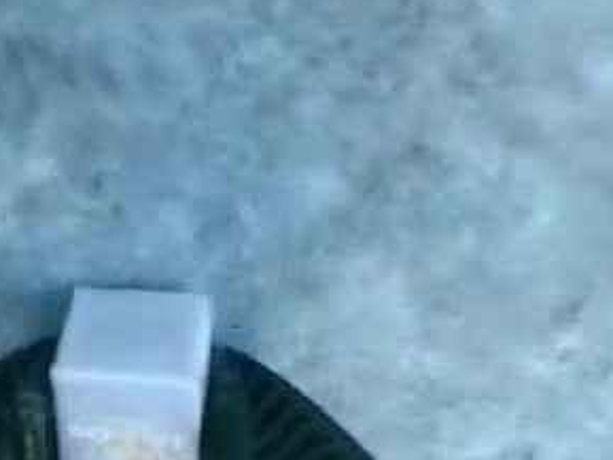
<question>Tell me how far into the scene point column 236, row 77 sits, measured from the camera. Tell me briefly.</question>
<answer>Close to 3.8 inches.</answer>
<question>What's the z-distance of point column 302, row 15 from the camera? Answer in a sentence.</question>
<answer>The camera is 3.7 inches from point column 302, row 15.</answer>
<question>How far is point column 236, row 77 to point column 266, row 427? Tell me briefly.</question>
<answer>Best guess: 1.6 inches.</answer>
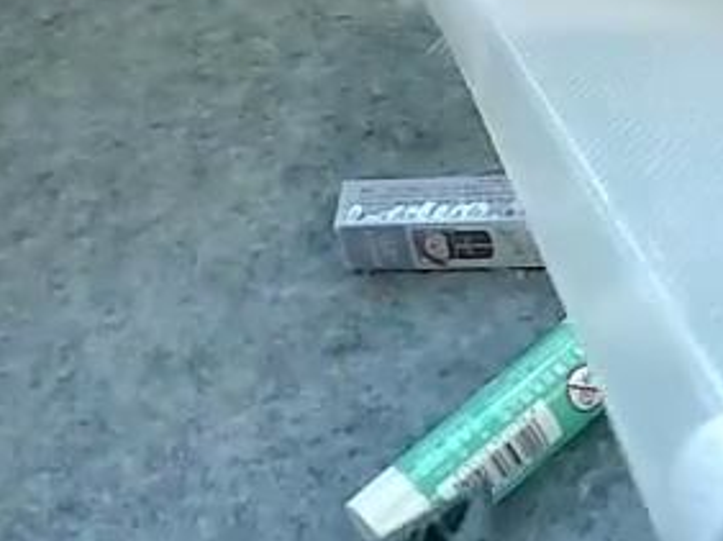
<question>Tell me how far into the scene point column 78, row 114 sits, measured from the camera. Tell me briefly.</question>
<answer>Close to 13.4 inches.</answer>
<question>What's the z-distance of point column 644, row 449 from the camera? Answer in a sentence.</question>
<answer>The camera is 5.5 inches from point column 644, row 449.</answer>
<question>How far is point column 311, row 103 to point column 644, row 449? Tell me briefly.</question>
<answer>Best guess: 8.0 inches.</answer>
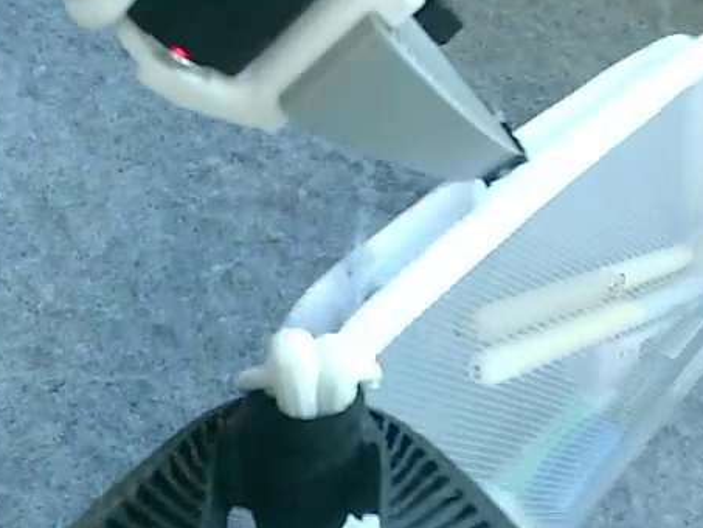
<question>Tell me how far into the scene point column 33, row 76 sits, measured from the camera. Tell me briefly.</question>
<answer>Close to 12.9 inches.</answer>
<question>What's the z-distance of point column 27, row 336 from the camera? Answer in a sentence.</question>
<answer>The camera is 10.2 inches from point column 27, row 336.</answer>
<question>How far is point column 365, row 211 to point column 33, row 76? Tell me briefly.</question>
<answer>Best guess: 6.6 inches.</answer>
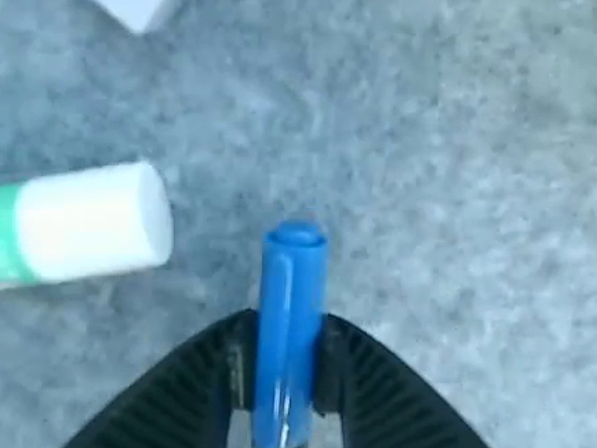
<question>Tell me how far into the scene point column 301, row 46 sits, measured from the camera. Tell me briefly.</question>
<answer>Close to 4.6 inches.</answer>
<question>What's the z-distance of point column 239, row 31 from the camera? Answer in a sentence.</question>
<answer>The camera is 4.6 inches from point column 239, row 31.</answer>
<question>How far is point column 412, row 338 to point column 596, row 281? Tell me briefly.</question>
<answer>Best guess: 1.6 inches.</answer>
